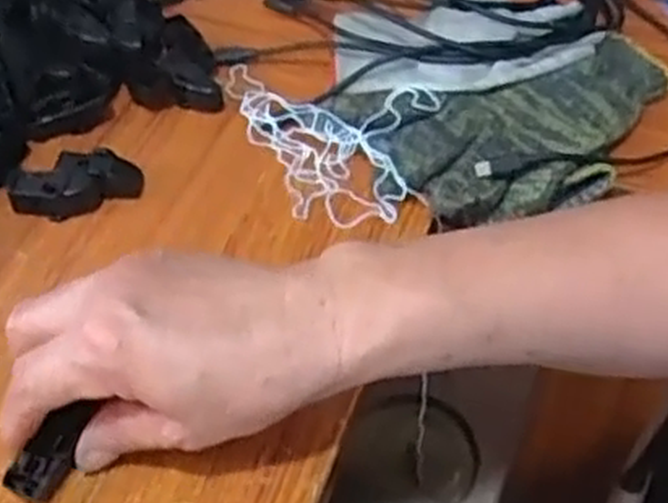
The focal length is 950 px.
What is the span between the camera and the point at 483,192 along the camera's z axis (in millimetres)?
487

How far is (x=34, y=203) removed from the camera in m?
0.477

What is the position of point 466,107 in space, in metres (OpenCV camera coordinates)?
(0.072, -0.078, 0.517)

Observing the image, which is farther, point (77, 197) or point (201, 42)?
point (201, 42)

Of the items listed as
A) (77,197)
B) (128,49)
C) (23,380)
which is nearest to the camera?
(23,380)

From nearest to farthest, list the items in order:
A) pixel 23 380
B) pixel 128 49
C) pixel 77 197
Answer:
pixel 23 380 < pixel 77 197 < pixel 128 49

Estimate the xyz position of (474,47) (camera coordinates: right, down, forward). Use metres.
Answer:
(0.079, -0.115, 0.533)

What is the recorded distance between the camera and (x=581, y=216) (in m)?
0.365

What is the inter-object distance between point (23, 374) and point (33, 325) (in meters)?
0.021

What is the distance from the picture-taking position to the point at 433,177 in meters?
0.493

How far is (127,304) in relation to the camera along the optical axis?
1.092 feet

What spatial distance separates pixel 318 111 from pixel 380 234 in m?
0.084

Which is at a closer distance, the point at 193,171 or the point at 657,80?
the point at 193,171

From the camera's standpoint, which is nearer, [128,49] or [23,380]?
[23,380]

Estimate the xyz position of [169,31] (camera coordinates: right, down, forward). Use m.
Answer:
(-0.096, -0.128, 0.552)

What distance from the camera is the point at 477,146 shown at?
1.644 feet

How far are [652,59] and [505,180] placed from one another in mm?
154

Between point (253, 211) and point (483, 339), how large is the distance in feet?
0.592

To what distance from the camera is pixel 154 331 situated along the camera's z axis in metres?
0.329

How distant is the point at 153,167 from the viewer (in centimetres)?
50.4

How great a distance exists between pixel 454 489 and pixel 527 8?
0.606 m

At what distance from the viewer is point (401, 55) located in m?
0.541

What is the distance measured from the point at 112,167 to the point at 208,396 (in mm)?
186
